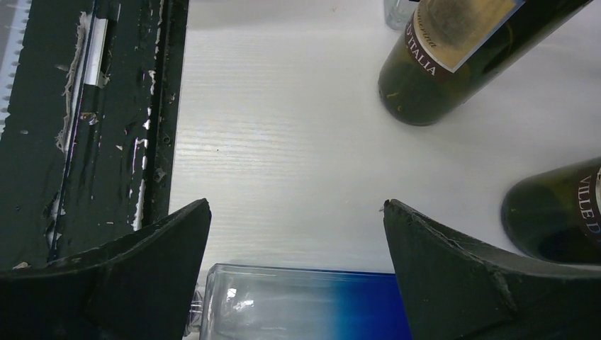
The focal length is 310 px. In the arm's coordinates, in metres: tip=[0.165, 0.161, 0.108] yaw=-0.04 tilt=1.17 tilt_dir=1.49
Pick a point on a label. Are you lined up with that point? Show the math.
Label: at (589, 180)
Where the gripper would land, going straight down: (284, 226)
Gap right in the picture ≈ 0.188 m
Gap up in the picture ≈ 0.023 m
Picture right, in the arm's axes = (cos(yaw), sin(yaw)) = (cos(-0.04), sin(-0.04)) = (0.999, -0.040)
Picture up, in the arm's axes = (-sin(yaw), cos(yaw)) = (0.040, 0.999)
Move = gap right × picture right + gap up × picture up = 0.188 × (0.999, -0.040) + 0.023 × (0.040, 0.999) = (0.189, 0.015) m
New position = tip + move = (0.165, 0.161) + (0.189, 0.015) = (0.354, 0.176) m
Length of the move = √(0.189² + 0.015²) = 0.190 m
Lined up (within 0.02 m)? 0.190 ≥ 0.02, so no
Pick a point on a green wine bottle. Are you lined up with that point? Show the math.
Green wine bottle: at (466, 37)
Where the gripper would land, going straight down: (284, 226)
Gap right in the picture ≈ 0.096 m
Gap up in the picture ≈ 0.096 m
Picture right, in the arm's axes = (cos(yaw), sin(yaw)) = (cos(-0.04), sin(-0.04)) = (0.999, -0.040)
Picture up, in the arm's axes = (-sin(yaw), cos(yaw)) = (0.040, 0.999)
Move = gap right × picture right + gap up × picture up = 0.096 × (0.999, -0.040) + 0.096 × (0.040, 0.999) = (0.100, 0.092) m
New position = tip + move = (0.165, 0.161) + (0.100, 0.092) = (0.265, 0.253) m
Length of the move = √(0.100² + 0.092²) = 0.136 m
Lined up (within 0.02 m)? 0.136 ≥ 0.02, so no
